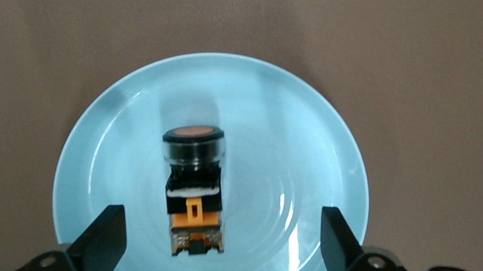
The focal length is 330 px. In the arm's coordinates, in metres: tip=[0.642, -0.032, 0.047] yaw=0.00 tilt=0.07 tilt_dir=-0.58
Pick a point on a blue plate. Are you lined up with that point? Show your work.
Blue plate: pixel (291, 163)
Where the gripper would land: (223, 211)
Gap right in the picture ≈ 0.043 m
Gap up in the picture ≈ 0.016 m
Picture right, in the arm's axes = (cos(yaw), sin(yaw)) = (cos(0.00), sin(0.00)) = (1.000, 0.000)
Picture up, in the arm's axes = (-sin(yaw), cos(yaw)) = (0.000, 1.000)
Move = gap right · picture right + gap up · picture up = 0.043 · (1.000, 0.000) + 0.016 · (0.000, 1.000) = (0.043, 0.016) m
New position = tip + move = (0.642, -0.032) + (0.043, 0.016) = (0.685, -0.016) m
Length of the move = √(0.043² + 0.016²) = 0.046 m
Lined up (within 0.02 m)? 0.046 ≥ 0.02, so no
